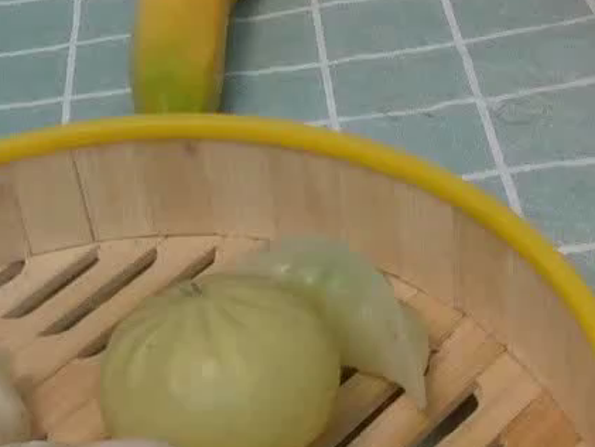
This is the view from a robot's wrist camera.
(1) Point to the steamer, then give the depth in millimeters.
Solution: (68,200), 348 mm
(2) does the camera sit more than 600 mm from the surface at (385,130)
Solution: No.
(3) What depth would a depth sensor at the camera report for the surface at (354,268)?
Solution: Approximately 292 mm.
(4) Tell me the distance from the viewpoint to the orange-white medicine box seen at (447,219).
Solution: Can't see any orange-white medicine box.
